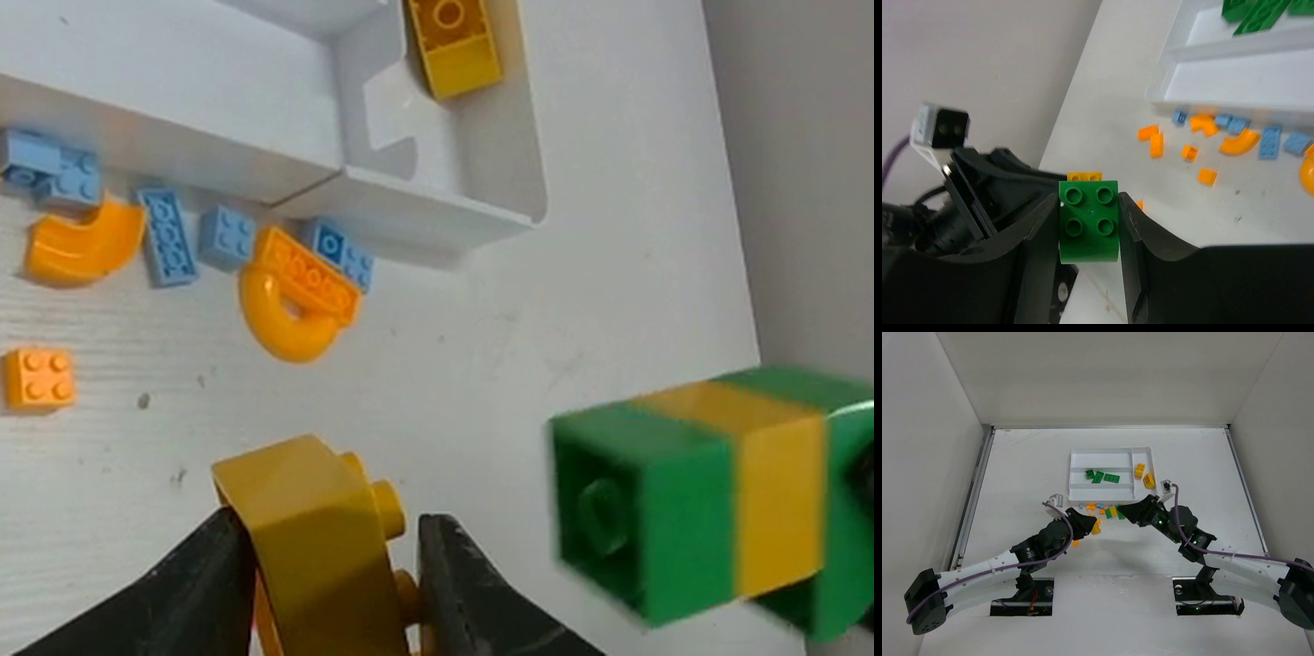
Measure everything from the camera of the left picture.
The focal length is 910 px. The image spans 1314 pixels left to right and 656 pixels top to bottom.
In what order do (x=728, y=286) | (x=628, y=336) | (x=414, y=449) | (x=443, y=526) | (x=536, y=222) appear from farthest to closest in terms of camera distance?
(x=728, y=286), (x=628, y=336), (x=536, y=222), (x=414, y=449), (x=443, y=526)

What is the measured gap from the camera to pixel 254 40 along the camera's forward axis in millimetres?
353

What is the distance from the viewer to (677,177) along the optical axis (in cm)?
67.1

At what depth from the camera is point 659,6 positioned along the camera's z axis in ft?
2.320

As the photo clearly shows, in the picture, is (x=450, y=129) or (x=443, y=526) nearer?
(x=443, y=526)

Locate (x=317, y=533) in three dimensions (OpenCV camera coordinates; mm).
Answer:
(-18, 30, 132)

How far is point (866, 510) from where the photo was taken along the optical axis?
0.564 ft

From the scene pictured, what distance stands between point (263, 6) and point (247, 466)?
0.833ft

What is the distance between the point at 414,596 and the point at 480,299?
1.008ft

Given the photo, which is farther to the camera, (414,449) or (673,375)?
(673,375)

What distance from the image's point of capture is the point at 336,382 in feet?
1.154

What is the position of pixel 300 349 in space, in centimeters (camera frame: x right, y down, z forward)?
(-5.0, 0.9, 33.6)

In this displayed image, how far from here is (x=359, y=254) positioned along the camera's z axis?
364 mm

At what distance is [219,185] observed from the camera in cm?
31.6

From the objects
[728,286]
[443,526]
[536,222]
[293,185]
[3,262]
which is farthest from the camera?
[728,286]

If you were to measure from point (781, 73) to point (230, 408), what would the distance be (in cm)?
63.1

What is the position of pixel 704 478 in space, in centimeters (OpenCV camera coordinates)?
(4.6, 2.6, 15.8)

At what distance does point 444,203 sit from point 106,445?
16.1cm

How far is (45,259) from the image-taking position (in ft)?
0.855

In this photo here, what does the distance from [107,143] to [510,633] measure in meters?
0.230

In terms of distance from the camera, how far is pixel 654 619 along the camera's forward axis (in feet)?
0.519

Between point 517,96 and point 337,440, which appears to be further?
point 517,96

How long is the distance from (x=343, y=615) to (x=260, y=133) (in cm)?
24.6
